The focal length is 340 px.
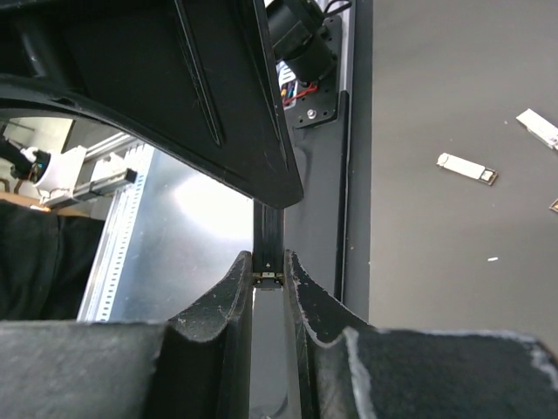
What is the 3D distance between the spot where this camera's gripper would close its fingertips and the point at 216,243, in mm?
406

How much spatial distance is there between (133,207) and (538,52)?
725 mm

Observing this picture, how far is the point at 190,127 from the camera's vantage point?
108 mm

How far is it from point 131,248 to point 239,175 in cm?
65.1

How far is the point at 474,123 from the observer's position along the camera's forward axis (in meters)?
0.361

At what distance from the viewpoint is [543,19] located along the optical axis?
1.164 ft

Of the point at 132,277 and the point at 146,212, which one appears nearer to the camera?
the point at 132,277

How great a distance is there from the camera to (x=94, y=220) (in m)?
0.975

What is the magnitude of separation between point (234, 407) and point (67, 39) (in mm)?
100

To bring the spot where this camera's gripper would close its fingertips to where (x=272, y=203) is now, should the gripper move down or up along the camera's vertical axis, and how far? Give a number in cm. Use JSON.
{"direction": "up", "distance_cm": 2.3}

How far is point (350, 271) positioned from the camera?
0.395 metres

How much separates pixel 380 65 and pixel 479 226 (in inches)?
10.42

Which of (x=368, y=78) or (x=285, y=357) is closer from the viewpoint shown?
(x=285, y=357)

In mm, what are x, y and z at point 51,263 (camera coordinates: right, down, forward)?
(-570, 128, 849)

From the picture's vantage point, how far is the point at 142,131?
0.326 ft

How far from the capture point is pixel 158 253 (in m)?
0.628

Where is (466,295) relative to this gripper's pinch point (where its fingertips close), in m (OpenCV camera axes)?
(0.176, 0.056, 0.162)

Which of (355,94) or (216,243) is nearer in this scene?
(355,94)

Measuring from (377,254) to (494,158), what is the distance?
0.152 m

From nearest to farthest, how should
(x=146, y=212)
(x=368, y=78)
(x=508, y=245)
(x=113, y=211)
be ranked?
(x=508, y=245) → (x=368, y=78) → (x=146, y=212) → (x=113, y=211)

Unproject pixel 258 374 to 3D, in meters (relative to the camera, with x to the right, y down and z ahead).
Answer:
(-0.024, 0.193, 0.406)

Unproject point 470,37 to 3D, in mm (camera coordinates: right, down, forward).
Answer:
(227, -206, 399)

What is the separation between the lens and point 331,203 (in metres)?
0.432

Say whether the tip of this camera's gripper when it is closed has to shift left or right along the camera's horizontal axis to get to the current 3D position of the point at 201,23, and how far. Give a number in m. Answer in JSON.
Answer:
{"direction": "left", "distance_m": 0.020}

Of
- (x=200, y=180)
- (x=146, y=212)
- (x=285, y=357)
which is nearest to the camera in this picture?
(x=285, y=357)

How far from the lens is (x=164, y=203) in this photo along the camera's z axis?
2.219ft

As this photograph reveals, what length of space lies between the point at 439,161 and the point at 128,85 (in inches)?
13.50
